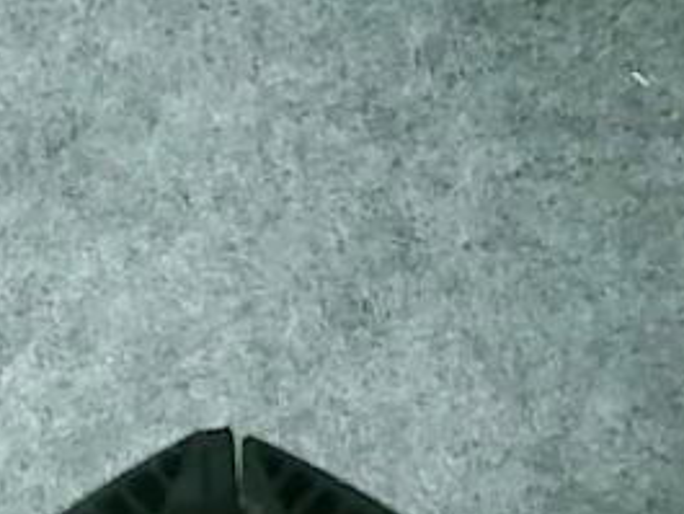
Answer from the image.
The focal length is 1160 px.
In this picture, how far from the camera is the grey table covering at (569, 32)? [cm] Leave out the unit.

21.0

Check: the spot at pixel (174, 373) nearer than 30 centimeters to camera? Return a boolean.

True

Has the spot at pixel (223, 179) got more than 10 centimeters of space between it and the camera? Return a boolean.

True

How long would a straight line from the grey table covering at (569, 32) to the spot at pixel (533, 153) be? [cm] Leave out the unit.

2.3

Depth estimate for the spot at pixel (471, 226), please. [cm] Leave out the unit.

21.9

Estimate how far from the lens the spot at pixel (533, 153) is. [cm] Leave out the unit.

21.6

